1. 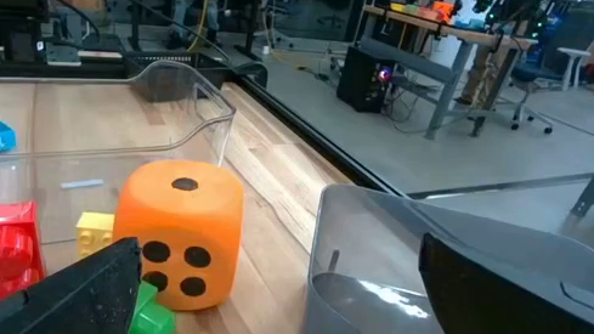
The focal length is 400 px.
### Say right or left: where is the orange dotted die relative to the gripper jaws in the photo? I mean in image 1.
Left

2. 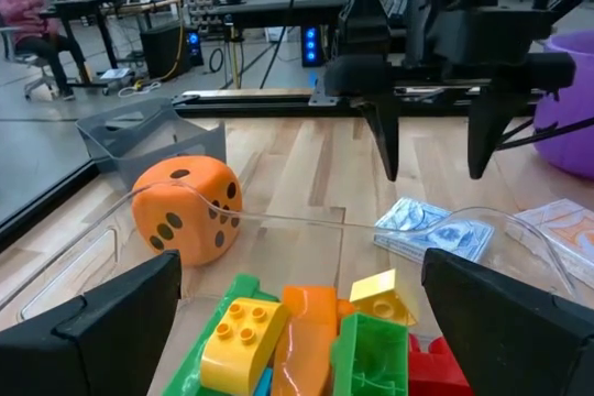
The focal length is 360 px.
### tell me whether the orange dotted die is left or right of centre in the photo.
Left

